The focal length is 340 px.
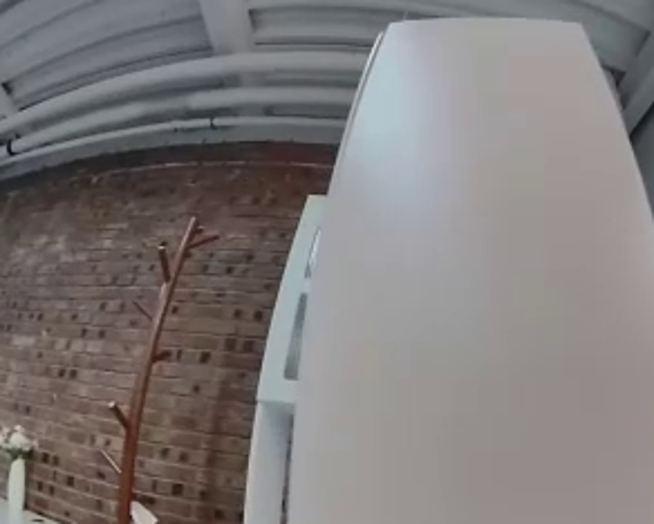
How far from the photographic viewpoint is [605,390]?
48mm

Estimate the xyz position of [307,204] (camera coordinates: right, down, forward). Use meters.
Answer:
(-0.061, -0.178, 1.164)

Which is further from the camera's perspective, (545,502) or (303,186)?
(303,186)

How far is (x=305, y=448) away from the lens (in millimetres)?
65

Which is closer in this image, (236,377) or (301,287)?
(301,287)

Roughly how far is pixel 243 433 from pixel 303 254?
632mm

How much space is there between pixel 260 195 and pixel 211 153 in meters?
0.470

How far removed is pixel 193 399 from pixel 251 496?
0.572m

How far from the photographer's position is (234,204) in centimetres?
168.2

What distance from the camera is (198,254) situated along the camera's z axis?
1568mm

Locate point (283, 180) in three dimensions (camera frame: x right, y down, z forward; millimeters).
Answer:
(-205, -374, 1718)

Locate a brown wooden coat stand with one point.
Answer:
(131,457)

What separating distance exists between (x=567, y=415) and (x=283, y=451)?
3.478 ft

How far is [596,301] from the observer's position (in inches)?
2.27

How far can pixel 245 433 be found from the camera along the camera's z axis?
3.687 feet

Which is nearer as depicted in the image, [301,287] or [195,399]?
[301,287]

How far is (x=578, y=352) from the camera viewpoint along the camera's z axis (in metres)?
0.054

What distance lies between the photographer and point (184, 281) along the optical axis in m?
1.508
